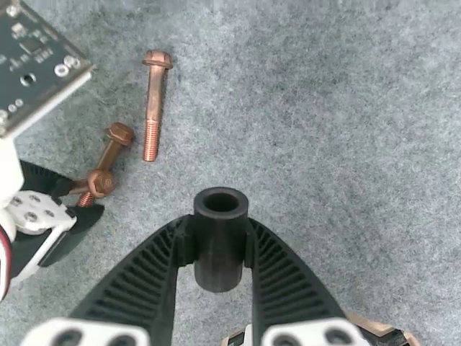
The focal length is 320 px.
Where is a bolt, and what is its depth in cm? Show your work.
Location: (157, 60)
Opposite edges: (157, 50), (158, 147)
Size in pixels = √((158 - 157)² + (147 - 50)²) = 97 px
True size ≈ 6.5 cm
Distance = focal length × true size / size in pixels = 320 × 6.5 / 97 = 21.4 cm
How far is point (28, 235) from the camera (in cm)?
15.1
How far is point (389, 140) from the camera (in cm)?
21.9
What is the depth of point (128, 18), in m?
0.230
